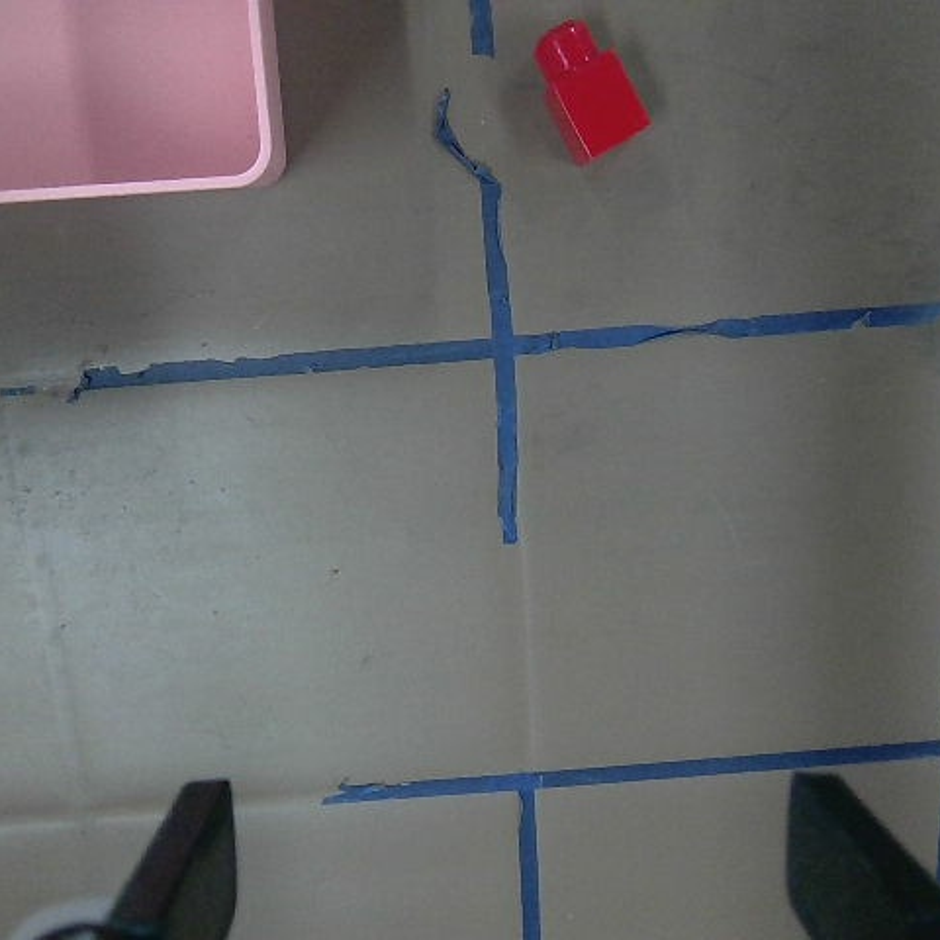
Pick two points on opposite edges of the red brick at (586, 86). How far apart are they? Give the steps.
Physical size ≈ 3.4 cm
Opposite edges: (549, 105), (623, 68)
Size in pixels = √((623 - 549)² + (105 - 68)²) = 83 px
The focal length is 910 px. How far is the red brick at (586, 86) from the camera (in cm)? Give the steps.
Distance from the camera = focal length × physical size / size in pixels = 910 × 3.4 / 83 = 37.3 cm
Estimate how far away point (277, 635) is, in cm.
47.9
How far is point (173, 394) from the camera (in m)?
0.449
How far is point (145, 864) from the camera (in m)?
0.119
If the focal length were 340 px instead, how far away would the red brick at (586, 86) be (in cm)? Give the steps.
Distance from the camera = focal length × physical size / size in pixels = 340 × 3.4 / 83 = 13.9 cm
